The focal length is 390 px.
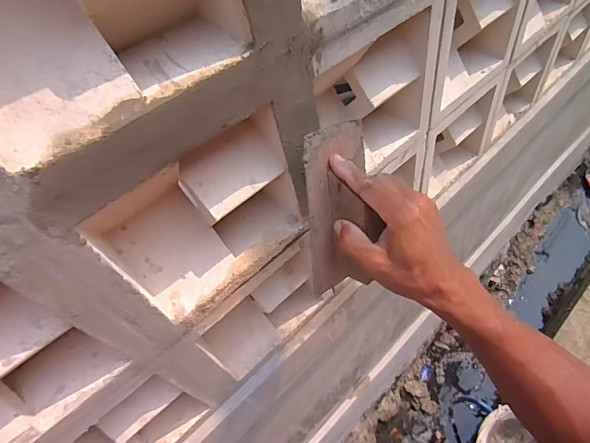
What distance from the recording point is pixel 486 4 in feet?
1.485

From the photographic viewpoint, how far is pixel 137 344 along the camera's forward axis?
0.359 m

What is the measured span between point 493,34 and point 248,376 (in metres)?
0.569

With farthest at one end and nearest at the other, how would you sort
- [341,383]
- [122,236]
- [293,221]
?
[341,383]
[293,221]
[122,236]

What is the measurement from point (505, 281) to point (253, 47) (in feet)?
5.702

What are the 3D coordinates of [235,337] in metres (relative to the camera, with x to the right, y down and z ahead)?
(-0.076, 0.154, 0.540)

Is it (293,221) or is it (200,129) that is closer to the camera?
(200,129)

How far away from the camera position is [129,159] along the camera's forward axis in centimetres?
25.6

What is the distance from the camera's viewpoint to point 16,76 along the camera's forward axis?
0.723ft

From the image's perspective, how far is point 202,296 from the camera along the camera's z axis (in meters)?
0.388

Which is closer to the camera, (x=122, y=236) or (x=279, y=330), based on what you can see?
(x=122, y=236)

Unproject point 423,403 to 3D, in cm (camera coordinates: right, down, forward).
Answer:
(49.8, 69.5, 147.1)

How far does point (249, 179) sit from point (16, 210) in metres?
0.168

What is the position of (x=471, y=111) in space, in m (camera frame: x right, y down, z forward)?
(0.287, -0.179, 0.596)

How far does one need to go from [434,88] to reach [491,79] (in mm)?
163

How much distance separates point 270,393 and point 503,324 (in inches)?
15.31

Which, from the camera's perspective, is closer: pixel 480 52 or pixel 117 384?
pixel 117 384

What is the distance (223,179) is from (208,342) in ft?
0.878

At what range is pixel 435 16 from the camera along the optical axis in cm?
37.2

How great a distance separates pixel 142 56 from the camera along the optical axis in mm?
277

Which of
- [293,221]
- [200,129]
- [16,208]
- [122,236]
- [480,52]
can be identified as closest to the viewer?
[16,208]

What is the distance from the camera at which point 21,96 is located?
0.222 metres

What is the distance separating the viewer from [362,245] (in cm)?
32.2
